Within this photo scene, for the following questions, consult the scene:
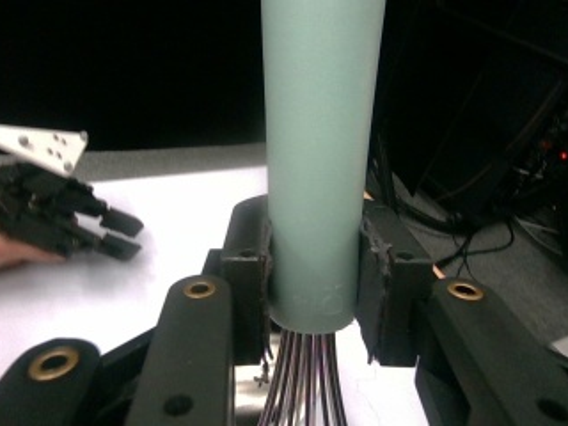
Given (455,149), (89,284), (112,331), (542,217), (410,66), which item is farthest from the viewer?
(542,217)

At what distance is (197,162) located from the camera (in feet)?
4.672

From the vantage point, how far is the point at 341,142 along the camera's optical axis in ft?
0.269

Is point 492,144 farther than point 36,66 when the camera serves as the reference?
Yes

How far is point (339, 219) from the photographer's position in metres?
0.088

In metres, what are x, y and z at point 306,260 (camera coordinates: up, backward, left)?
(-0.011, -0.090, -0.005)

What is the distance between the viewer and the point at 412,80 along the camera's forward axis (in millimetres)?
1510

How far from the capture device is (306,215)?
0.087 metres

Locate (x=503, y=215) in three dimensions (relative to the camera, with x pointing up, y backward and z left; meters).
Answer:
(-0.012, -1.775, -0.991)

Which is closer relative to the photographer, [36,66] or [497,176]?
[36,66]

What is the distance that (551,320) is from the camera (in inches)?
56.04

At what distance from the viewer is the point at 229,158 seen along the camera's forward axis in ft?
4.702

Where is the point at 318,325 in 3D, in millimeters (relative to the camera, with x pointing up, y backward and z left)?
(-27, -94, -8)

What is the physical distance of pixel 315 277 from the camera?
0.091 meters

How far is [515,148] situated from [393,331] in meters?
1.549

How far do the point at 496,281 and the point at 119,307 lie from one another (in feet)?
4.986

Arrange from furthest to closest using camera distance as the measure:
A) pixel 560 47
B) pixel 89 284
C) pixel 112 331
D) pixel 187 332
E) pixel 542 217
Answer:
pixel 542 217
pixel 560 47
pixel 89 284
pixel 112 331
pixel 187 332

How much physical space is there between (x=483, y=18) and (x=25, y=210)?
1.610 metres

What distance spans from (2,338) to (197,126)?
108.8cm

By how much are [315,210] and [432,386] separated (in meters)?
0.041

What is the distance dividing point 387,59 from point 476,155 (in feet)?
1.684

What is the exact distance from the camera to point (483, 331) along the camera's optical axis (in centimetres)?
6.1

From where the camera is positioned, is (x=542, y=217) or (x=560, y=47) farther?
(x=542, y=217)
